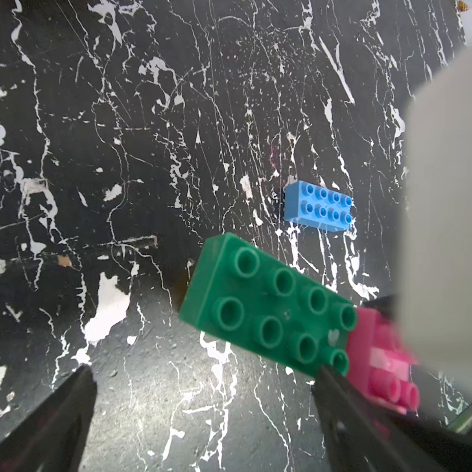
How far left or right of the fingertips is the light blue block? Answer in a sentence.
It's 98 mm to the right.
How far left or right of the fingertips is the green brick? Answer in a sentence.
It's 14 mm to the right.
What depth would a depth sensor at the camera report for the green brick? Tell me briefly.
Roughly 87 mm.
